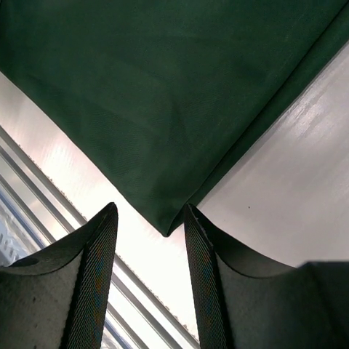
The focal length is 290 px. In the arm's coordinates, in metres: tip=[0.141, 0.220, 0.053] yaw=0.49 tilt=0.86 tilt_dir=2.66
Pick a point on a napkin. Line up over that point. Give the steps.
Napkin: pixel (160, 95)
Going straight down, the gripper lands at: (183, 192)
Error right in the image ~ -0.017 m
Error up in the image ~ 0.060 m
Image right, in the arm's axes = (cos(yaw), sin(yaw)) = (cos(0.49), sin(0.49)) = (0.882, 0.471)
Image up, in the arm's axes = (-sin(yaw), cos(yaw)) = (-0.471, 0.882)
Move = error right * image right + error up * image up = -0.017 * (0.882, 0.471) + 0.060 * (-0.471, 0.882) = (-0.043, 0.045) m
Target = tip + move = (0.141, 0.220) + (-0.043, 0.045) = (0.098, 0.265) m
Length of the move = sqrt((-0.043)**2 + 0.045**2) = 0.062 m
Already lined up (within 0.02 m)? 0.062 >= 0.02, so no
